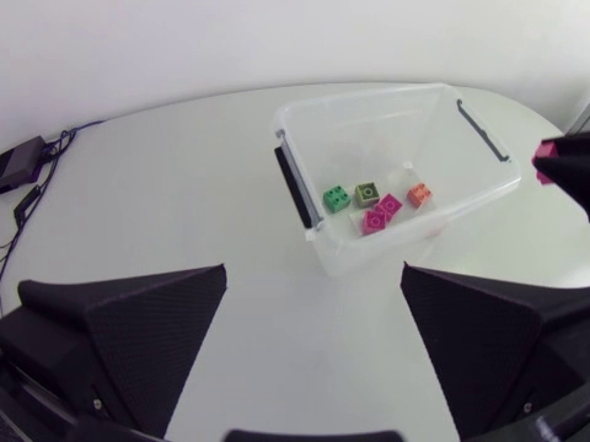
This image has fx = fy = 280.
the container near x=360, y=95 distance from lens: 320 mm
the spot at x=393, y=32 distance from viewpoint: 492 mm
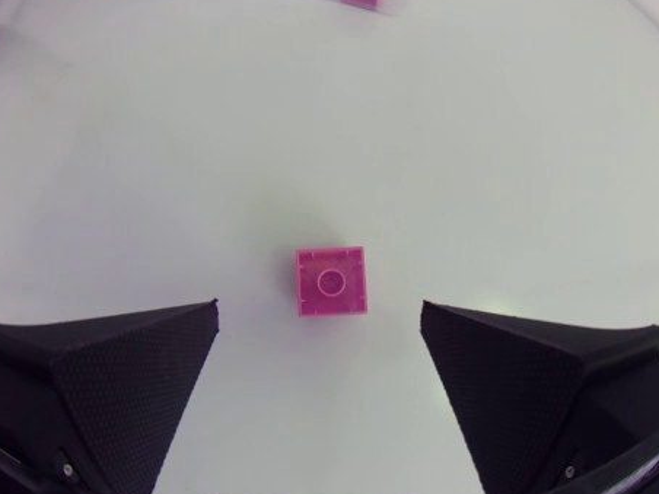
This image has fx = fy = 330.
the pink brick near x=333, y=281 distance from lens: 156 mm
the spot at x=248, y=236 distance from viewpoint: 178 mm
